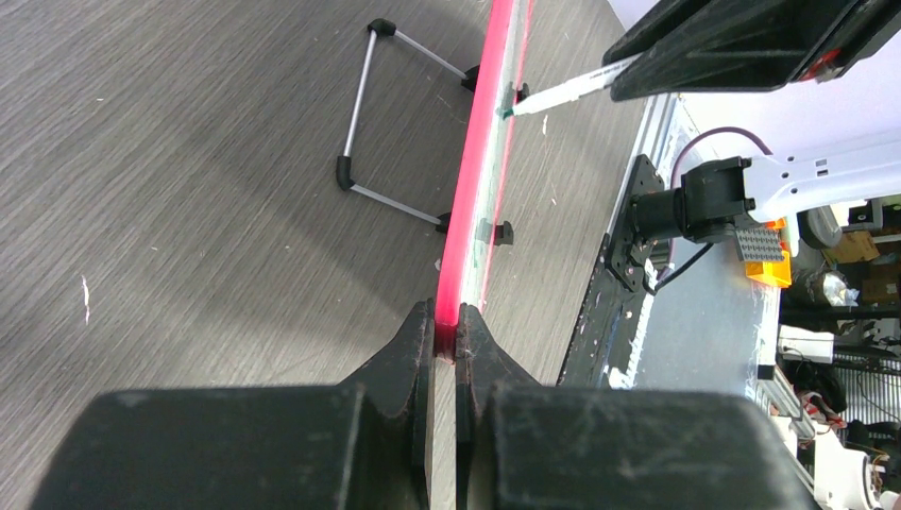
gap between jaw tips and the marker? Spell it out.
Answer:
Fifteen centimetres
